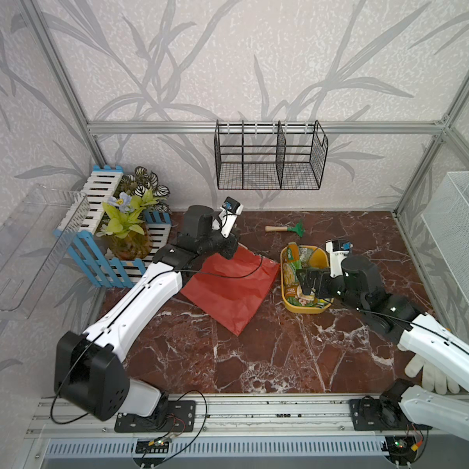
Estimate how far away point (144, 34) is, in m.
0.78
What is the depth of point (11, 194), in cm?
68.9
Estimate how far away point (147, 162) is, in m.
1.09
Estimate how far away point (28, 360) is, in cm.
74.1
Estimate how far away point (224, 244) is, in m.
0.71
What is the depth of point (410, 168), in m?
1.12
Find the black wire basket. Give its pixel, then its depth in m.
(249, 155), 1.062 m
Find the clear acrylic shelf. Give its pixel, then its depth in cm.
(4, 281), 65.2 cm
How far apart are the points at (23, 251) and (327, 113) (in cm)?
96.9
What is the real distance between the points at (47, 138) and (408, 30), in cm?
104.1
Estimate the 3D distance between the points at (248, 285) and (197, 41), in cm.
71.2
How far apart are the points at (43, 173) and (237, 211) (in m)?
0.57
